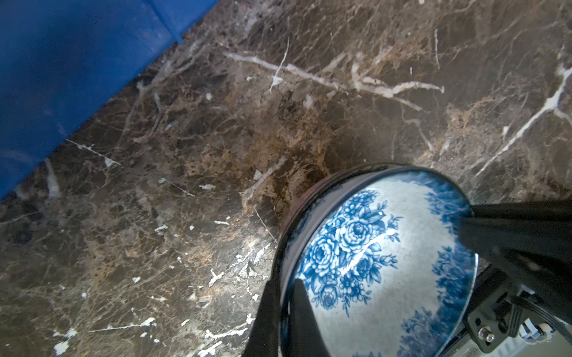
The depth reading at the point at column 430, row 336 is 121 mm.
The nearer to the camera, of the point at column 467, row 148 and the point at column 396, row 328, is the point at column 396, row 328.
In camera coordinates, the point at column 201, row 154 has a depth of 136 mm.
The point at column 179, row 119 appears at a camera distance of 130 mm.
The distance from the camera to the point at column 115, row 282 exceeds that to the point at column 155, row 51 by 27 mm.
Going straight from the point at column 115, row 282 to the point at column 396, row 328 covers 191 mm.
